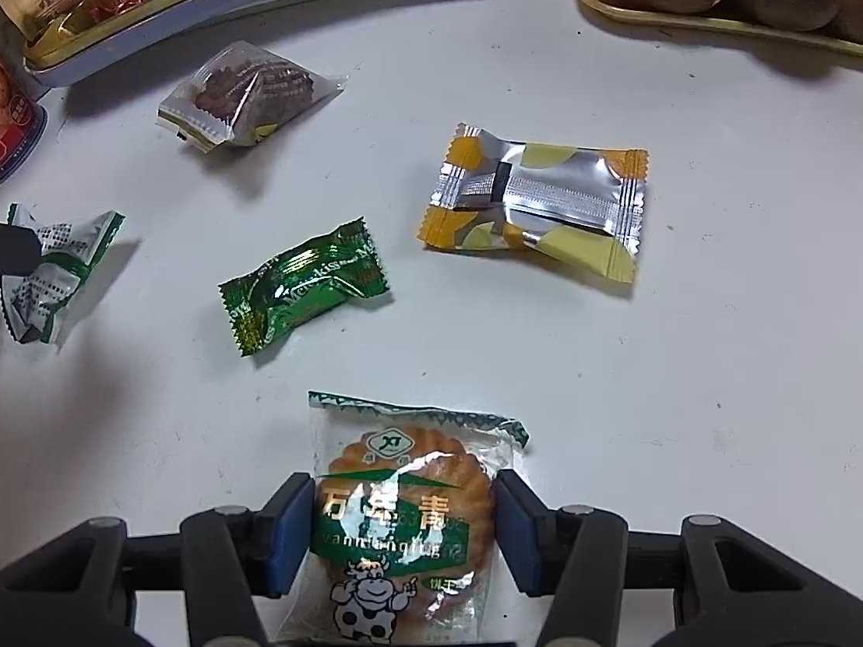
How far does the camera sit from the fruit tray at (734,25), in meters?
about 0.217 m
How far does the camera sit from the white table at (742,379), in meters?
about 0.169 m
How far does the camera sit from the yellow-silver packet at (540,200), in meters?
about 0.191 m
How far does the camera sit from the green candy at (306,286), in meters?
about 0.196 m
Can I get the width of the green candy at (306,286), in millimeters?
about 26 mm
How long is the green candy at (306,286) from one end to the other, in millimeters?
about 59 mm
